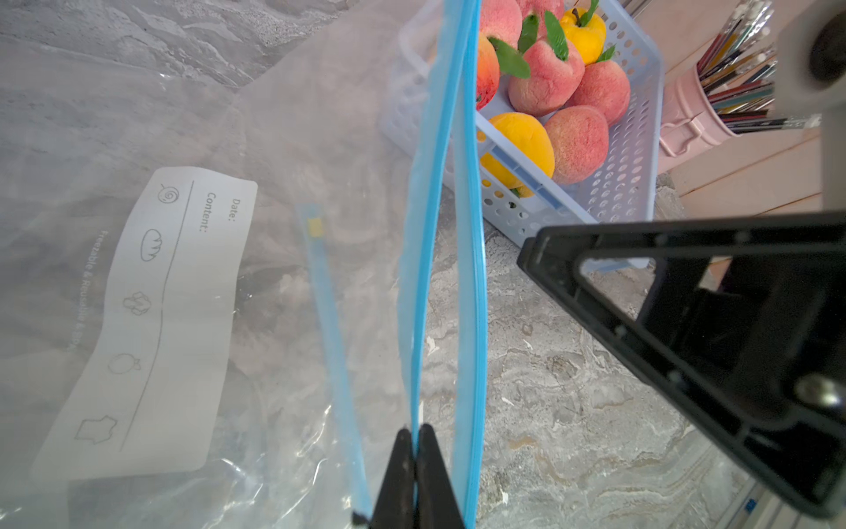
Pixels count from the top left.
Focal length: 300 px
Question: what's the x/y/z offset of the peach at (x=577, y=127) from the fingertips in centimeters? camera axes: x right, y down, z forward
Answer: (15.6, -17.9, 19.0)

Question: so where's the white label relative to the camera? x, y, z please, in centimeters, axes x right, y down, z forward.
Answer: (-14.8, 7.5, 15.5)

